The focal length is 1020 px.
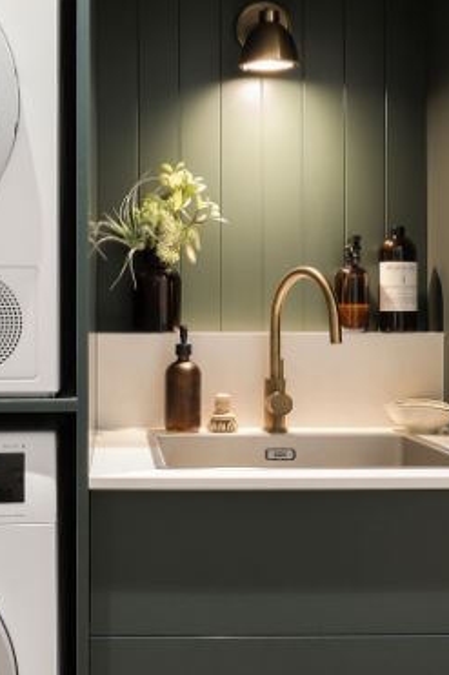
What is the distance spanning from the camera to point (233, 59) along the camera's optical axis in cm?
243

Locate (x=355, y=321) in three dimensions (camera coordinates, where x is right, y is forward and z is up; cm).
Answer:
(30, 244, 4)

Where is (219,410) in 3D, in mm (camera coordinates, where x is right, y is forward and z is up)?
(-15, 2303, -162)

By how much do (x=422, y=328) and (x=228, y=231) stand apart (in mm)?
518

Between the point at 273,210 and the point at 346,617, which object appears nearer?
the point at 346,617

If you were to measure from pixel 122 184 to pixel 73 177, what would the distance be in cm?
55

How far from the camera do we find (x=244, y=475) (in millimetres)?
1689

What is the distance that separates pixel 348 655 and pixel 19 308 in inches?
31.3

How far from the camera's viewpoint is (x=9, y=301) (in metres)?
1.64

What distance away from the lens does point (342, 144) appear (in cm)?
247

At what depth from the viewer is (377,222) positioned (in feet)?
8.17

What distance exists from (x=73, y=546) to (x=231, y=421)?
618 millimetres

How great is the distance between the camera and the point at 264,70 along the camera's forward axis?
2.36 meters

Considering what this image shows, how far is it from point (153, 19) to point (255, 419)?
98cm

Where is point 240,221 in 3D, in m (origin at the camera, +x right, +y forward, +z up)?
(0.04, 2.45, 0.28)

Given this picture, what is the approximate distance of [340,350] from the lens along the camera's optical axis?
7.98 ft

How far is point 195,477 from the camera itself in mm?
1672

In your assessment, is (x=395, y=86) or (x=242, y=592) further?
(x=395, y=86)

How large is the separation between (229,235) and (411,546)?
3.16 ft

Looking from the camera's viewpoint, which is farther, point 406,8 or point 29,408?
point 406,8

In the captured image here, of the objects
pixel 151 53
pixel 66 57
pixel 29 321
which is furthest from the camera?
pixel 151 53

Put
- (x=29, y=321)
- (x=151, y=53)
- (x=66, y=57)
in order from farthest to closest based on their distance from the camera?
(x=151, y=53)
(x=66, y=57)
(x=29, y=321)

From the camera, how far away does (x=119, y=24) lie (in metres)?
2.40
